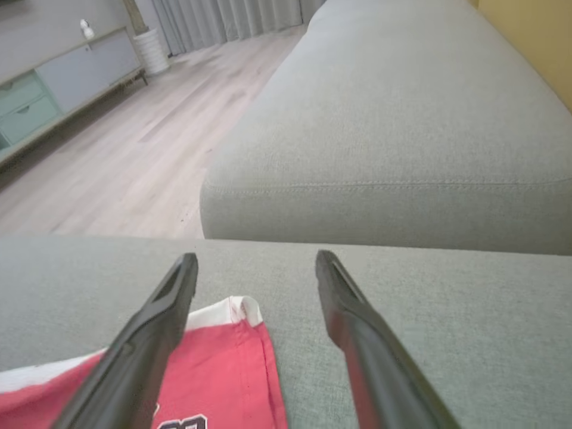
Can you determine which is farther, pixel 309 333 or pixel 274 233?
pixel 274 233

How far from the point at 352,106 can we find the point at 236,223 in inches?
10.78

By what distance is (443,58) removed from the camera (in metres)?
0.606

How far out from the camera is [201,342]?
0.199 m

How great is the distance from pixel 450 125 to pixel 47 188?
1.817 m

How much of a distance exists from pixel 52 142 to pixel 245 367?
8.775 ft

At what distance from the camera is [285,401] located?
17.3cm

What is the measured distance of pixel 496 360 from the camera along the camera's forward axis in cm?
18.0

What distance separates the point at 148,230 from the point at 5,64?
6.778 ft

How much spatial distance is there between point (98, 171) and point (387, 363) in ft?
5.752

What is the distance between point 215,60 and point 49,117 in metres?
1.594

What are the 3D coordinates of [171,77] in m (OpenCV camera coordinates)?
(-1.086, -1.296, 2.761)

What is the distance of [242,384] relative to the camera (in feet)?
0.573

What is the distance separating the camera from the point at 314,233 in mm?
444

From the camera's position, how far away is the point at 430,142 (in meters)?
0.415

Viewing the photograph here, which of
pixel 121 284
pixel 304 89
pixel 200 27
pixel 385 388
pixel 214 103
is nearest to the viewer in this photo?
pixel 385 388

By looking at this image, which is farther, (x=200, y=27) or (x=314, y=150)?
(x=200, y=27)

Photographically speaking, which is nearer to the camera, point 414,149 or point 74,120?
point 414,149

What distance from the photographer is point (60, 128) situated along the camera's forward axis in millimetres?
2289

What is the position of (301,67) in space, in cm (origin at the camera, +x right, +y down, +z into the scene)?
(3.6, -36.2, 76.0)

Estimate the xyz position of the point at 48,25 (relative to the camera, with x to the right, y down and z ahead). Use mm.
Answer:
(-1865, -1501, 2159)

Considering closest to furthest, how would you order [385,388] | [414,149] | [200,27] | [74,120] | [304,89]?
1. [385,388]
2. [414,149]
3. [304,89]
4. [74,120]
5. [200,27]

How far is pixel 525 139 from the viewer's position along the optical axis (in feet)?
1.290
